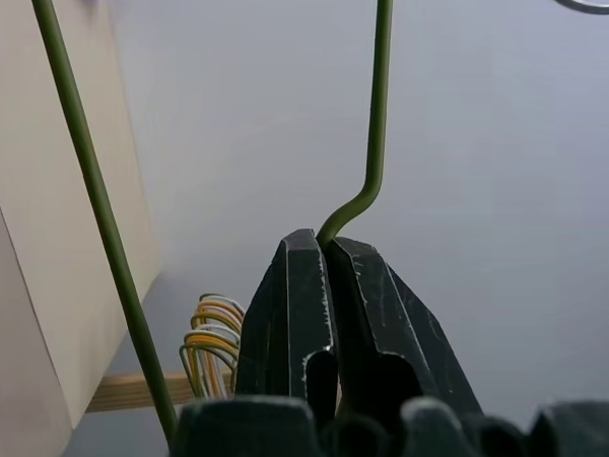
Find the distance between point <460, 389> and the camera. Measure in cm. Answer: 6.1 cm
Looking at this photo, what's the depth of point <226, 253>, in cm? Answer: 65.5 cm
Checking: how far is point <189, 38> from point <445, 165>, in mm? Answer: 430 mm
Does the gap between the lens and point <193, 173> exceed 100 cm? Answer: nope
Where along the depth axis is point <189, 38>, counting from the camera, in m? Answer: 0.560 m
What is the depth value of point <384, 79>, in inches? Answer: 3.4 in
